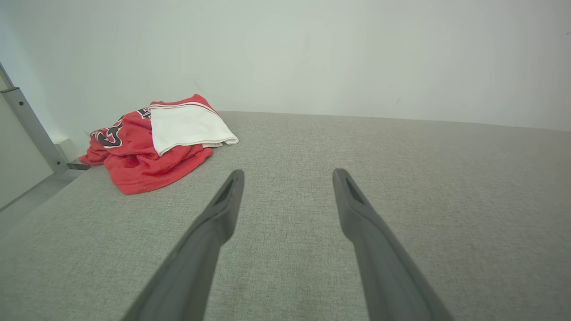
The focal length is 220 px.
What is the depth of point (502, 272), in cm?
18.2
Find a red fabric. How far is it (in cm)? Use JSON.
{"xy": [143, 172], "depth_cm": 26.8}
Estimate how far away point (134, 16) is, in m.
0.555
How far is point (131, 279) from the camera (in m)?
0.185
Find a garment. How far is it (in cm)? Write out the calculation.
Pixel: (187, 121)
Opposite edges: (152, 128), (221, 118)
Size in pixels = √((221 - 152)² + (128 - 118)²) = 70 px
Physical size ≈ 10.8 cm
Distance from the camera = focal length × physical size / size in pixels = 220 × 10.8 / 70 = 33.9 cm
